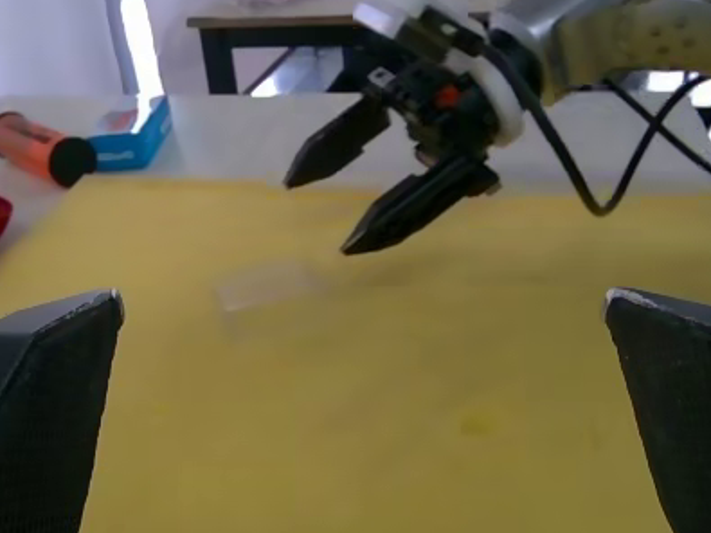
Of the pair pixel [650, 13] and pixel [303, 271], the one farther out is pixel [303, 271].
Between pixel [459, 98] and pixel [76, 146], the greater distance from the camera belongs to pixel [76, 146].
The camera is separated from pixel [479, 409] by 34.4 centimetres.
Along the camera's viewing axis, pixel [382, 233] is 39.8 centimetres out.
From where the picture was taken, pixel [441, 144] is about 38.7 centimetres away.
